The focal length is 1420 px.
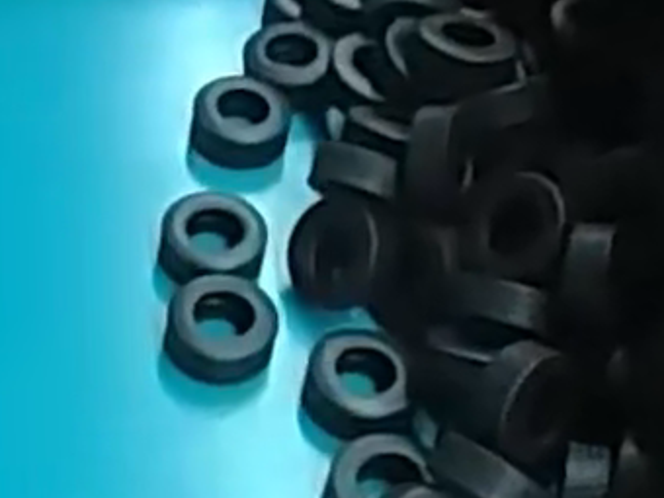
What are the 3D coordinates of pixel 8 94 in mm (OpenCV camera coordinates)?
(-127, -61, 555)

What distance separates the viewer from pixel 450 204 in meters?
0.489

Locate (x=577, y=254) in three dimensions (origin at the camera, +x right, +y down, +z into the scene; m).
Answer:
(0.075, 0.002, 0.445)

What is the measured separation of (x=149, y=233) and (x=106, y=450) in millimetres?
90

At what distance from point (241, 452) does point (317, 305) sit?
0.063 metres

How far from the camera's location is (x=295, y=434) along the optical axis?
0.473 metres

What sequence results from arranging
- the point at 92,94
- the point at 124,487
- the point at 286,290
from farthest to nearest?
the point at 92,94
the point at 286,290
the point at 124,487

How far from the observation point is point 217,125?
1.761 ft

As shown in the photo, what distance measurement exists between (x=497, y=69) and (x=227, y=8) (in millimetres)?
164

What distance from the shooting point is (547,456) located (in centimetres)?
43.0

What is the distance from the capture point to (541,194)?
46.6 centimetres

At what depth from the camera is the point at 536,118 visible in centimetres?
49.7

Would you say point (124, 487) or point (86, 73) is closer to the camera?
point (124, 487)

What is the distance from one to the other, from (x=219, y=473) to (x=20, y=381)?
75 millimetres

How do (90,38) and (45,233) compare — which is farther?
(90,38)

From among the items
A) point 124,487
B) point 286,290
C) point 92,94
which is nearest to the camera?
point 124,487

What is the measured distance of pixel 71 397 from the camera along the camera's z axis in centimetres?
47.1

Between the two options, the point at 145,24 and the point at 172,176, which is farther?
the point at 145,24

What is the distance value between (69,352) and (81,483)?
0.054m

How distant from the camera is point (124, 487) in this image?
44.8 centimetres

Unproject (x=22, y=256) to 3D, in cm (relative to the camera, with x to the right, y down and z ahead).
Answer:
(-11.1, 0.3, 50.5)

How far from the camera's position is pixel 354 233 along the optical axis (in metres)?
0.488
